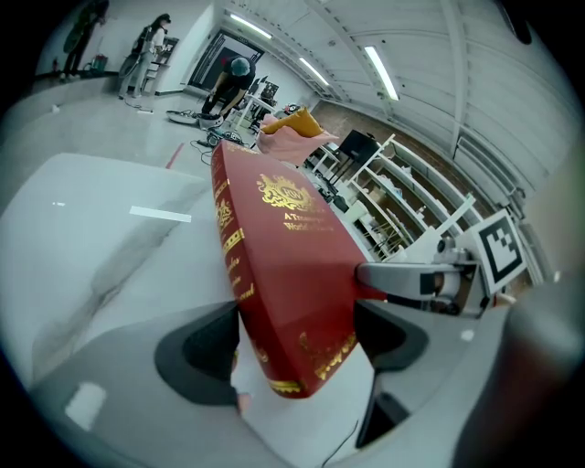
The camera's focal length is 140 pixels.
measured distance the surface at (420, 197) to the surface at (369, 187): 1.20 metres
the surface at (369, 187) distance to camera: 3.10 metres
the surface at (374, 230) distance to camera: 2.60 metres
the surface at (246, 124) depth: 2.92 metres
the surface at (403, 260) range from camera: 0.72 metres
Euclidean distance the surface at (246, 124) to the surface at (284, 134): 2.92 metres
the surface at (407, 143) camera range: 2.51 metres
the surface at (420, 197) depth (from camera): 2.30 metres
